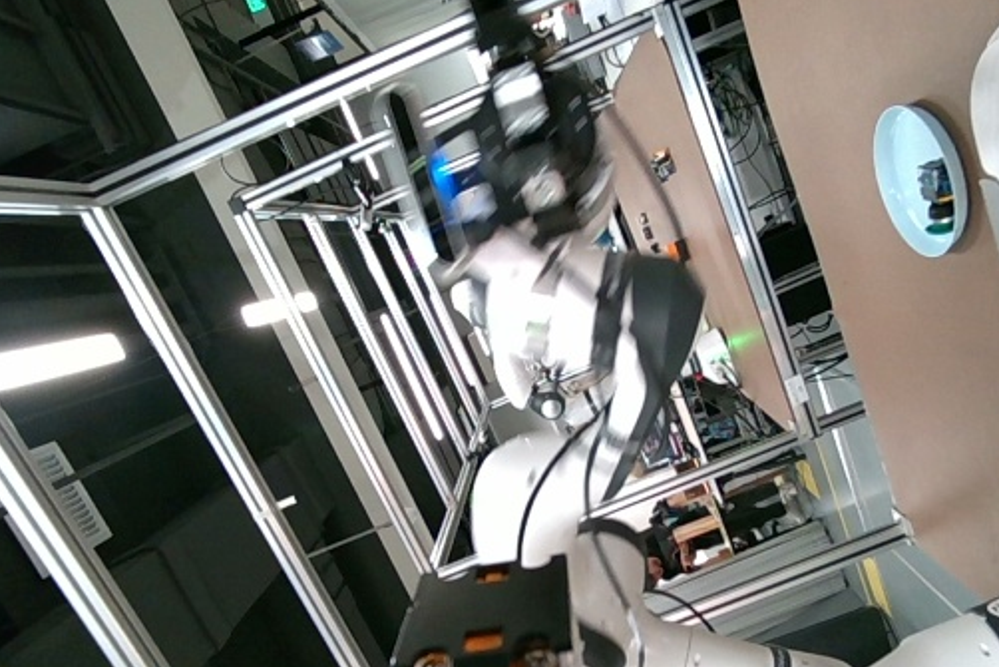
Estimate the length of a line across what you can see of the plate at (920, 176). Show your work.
Real size ≈ 17.7 cm
Edge pixels: (902, 106), (940, 255)
Apparent size = sqrt((940 - 902)^2 + (255 - 106)^2) = 154 px
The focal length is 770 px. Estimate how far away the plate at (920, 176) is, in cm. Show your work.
Distance = focal length * real size / apparent size = 770 * 17.7 / 154 = 88.5 cm
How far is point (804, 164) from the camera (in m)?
1.31
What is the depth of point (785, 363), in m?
2.10
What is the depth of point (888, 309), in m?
1.21
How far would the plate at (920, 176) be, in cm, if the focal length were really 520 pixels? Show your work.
Distance = focal length * real size / apparent size = 520 * 17.7 / 154 = 59.8 cm
